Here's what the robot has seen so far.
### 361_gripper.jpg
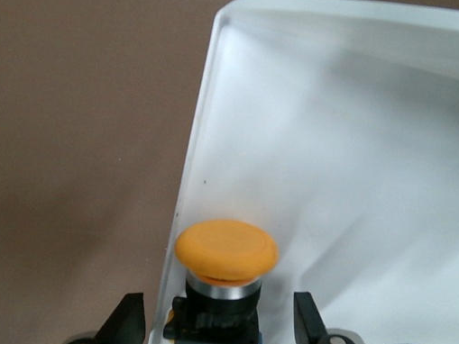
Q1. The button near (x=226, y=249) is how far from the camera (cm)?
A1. 13.2 centimeters.

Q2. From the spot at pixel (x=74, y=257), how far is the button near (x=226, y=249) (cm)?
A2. 32.2 centimeters.

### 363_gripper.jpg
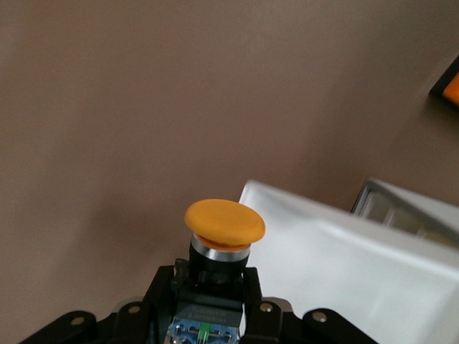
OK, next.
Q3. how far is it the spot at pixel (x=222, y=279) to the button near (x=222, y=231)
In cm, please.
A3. 2.6 centimeters.

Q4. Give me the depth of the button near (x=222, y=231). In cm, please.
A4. 14.5 centimeters.

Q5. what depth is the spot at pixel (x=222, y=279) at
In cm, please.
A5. 15.3 centimeters.

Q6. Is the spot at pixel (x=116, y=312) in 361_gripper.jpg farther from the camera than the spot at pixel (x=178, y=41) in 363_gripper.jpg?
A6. No.

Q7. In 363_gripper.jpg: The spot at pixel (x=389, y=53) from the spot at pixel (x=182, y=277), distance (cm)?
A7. 40.4 centimeters.

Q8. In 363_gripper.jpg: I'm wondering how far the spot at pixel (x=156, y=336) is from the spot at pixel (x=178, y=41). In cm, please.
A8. 39.3 centimeters.

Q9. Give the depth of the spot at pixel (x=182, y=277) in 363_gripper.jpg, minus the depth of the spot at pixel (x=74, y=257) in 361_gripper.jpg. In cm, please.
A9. -23.8 centimeters.

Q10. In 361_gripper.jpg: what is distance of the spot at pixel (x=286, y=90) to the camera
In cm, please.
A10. 13.5 centimeters.

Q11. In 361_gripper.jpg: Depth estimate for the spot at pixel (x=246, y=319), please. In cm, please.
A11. 14.2 centimeters.

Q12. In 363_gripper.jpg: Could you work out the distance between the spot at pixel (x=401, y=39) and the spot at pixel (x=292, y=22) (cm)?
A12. 14.5 centimeters.

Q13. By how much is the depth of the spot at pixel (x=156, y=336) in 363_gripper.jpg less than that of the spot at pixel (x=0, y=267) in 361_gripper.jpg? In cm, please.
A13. 27.7 centimeters.

